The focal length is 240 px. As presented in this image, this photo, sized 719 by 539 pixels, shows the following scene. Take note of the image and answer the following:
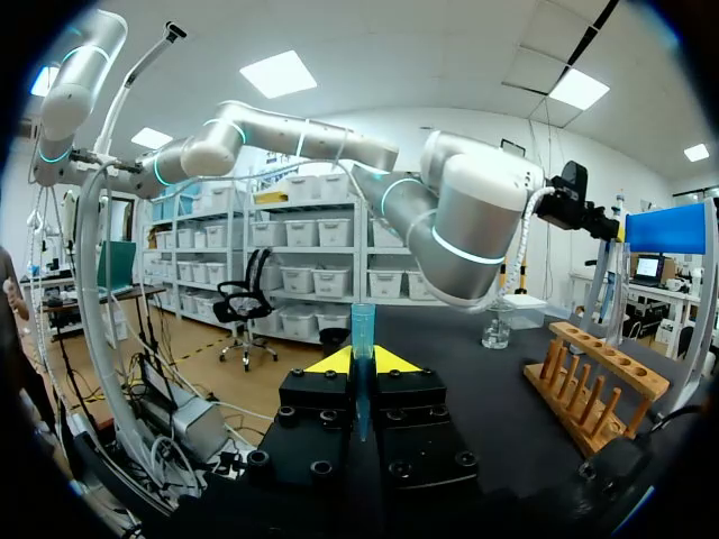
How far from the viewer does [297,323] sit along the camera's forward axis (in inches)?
80.26

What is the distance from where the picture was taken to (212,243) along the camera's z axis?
7.472ft

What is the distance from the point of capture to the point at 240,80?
1639 mm

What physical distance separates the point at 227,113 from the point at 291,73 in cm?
194.4

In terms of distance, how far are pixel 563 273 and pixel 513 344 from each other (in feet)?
8.328

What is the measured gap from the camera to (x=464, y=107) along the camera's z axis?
214.3cm

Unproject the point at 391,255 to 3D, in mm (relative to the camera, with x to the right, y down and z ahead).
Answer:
(261, -65, 2260)

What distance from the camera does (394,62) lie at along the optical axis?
1561 mm

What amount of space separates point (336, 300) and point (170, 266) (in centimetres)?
258.1

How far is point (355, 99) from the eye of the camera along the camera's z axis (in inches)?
87.05

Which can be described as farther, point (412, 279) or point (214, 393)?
point (412, 279)

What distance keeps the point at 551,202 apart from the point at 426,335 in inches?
14.92

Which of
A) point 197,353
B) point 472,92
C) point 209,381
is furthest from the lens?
point 472,92

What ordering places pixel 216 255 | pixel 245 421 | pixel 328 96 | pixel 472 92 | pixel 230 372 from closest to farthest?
pixel 245 421 → pixel 230 372 → pixel 472 92 → pixel 328 96 → pixel 216 255

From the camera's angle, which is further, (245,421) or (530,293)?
(530,293)

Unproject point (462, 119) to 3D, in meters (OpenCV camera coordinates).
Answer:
(1.126, -1.638, 2.200)

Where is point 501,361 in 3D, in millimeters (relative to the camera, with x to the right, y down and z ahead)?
(243, 175, 343)

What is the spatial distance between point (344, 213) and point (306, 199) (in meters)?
0.463

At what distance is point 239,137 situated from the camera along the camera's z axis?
17.22 inches

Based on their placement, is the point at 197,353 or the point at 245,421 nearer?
the point at 245,421

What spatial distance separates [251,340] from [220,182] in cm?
220.5

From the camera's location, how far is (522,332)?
0.455 meters

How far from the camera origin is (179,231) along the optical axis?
95.23 inches
